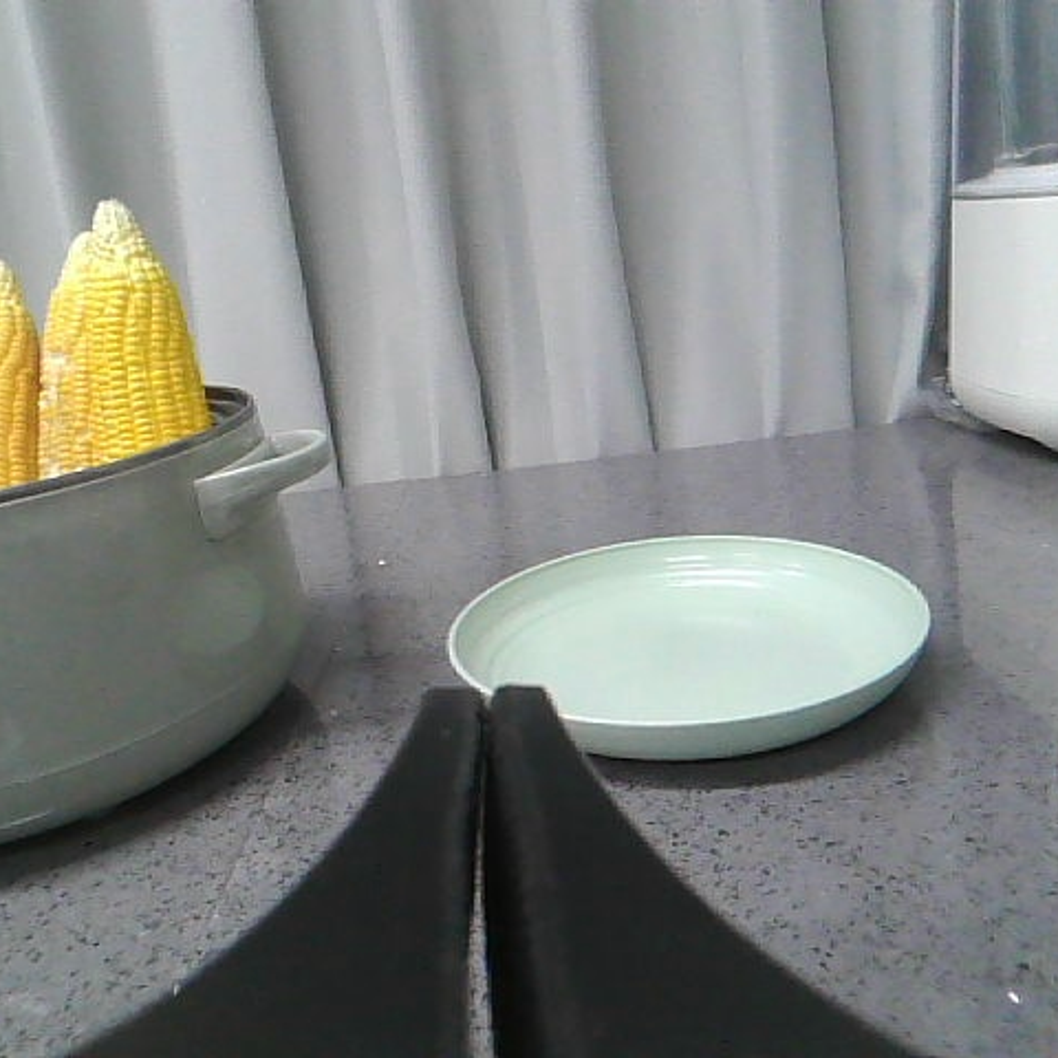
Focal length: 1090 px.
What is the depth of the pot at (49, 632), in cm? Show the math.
Real size ≈ 12.2 cm
Edges: (3, 490), (107, 806)
Size in pixels = sqrt((107 - 3)^2 + (806 - 490)^2) = 333 px
Depth = focal length * real size / size in pixels = 1090 * 12.2 / 333 = 39.9 cm
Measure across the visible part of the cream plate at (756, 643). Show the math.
Real size ≈ 18.8 cm
Edges: (453, 661), (926, 634)
Size in pixels = sqrt((926 - 453)^2 + (661 - 634)^2) = 474 px
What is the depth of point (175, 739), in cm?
40.9
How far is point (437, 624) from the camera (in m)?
0.572
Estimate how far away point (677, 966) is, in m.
0.068
